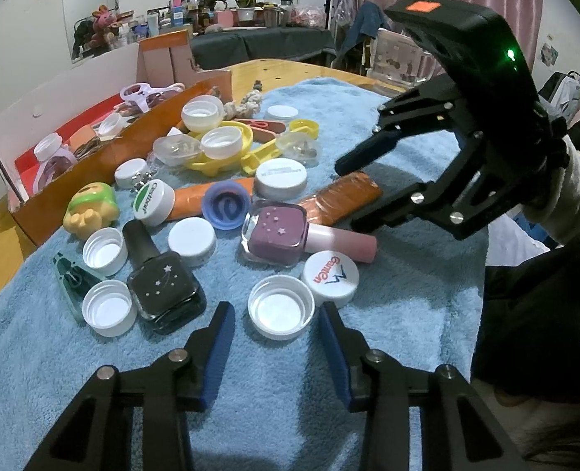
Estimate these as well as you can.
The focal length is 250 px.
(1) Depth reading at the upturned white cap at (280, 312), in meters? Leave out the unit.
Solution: 0.120
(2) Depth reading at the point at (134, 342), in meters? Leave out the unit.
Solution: 0.106
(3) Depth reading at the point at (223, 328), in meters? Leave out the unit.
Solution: 0.099
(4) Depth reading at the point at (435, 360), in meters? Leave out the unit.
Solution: 0.110
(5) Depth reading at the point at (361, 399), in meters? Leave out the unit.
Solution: 0.060
